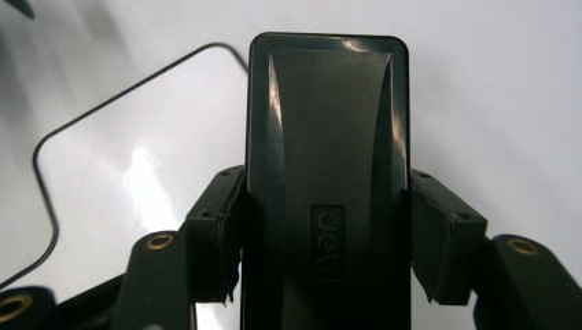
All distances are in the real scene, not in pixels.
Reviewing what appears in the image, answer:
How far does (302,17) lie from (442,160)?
148 millimetres

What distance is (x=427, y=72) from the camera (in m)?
0.206

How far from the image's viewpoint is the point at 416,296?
16.2cm

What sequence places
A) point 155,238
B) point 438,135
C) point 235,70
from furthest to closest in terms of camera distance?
point 235,70, point 438,135, point 155,238

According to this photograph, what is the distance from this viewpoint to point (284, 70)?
79 millimetres

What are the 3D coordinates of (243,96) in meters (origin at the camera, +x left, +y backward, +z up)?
(0.033, -0.208, 0.047)

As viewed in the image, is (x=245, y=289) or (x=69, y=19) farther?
(x=69, y=19)

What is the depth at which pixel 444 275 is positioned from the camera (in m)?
0.065

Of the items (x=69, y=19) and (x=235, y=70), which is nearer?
(x=235, y=70)

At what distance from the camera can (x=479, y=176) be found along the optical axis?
7.09 inches

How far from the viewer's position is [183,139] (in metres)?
0.201

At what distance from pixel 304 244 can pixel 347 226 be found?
1.2 cm

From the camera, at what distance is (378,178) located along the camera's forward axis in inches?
3.03

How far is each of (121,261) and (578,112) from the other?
29.8 cm

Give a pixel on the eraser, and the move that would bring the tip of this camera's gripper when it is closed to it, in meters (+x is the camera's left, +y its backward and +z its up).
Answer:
[327, 165], offset (-0.001, 0.036, 0.006)

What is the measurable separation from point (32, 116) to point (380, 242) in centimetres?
26.8

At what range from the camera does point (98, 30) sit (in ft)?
0.804

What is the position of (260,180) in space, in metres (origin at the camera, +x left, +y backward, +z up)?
(0.008, -0.078, -0.004)
